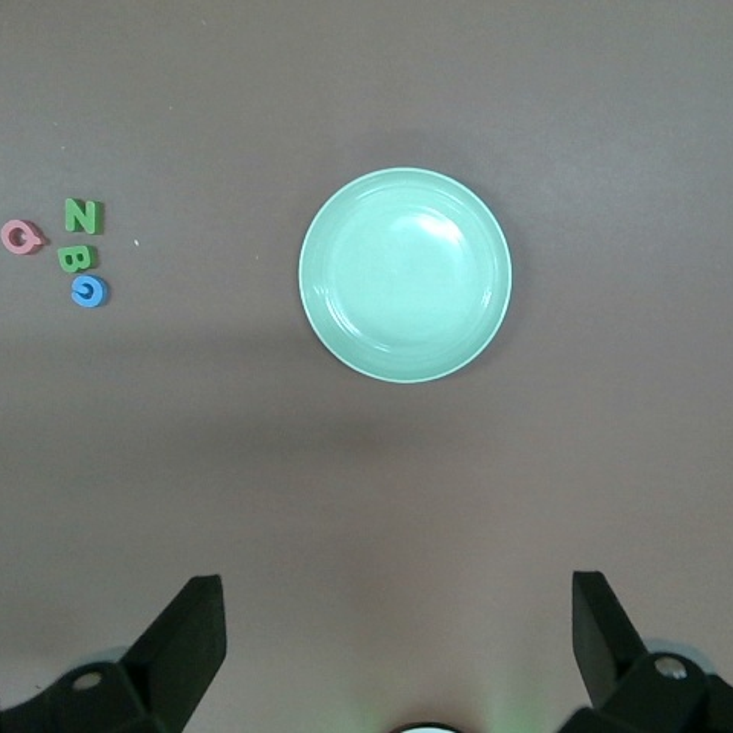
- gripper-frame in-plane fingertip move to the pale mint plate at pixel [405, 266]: 0.6 inches left and 4.3 inches up.
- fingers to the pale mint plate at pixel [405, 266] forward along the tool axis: 16.5 inches.
